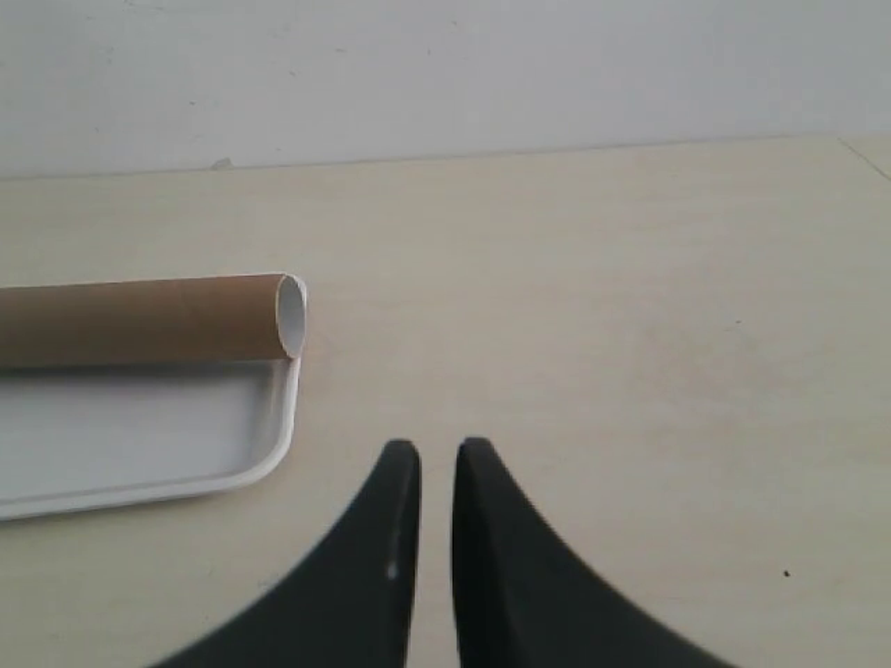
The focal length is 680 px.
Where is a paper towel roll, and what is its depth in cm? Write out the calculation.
Pixel: (220, 319)
Edges: (150, 282), (153, 362)
Span in the image = √((153 - 150)² + (362 - 282)²) = 80 px
Real span ≈ 4.5 cm
Depth = focal length · real span / span in the image = 680 · 4.5 / 80 = 38.2 cm
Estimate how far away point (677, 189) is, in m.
0.556
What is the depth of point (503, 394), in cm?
36.8
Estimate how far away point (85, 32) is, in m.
0.585
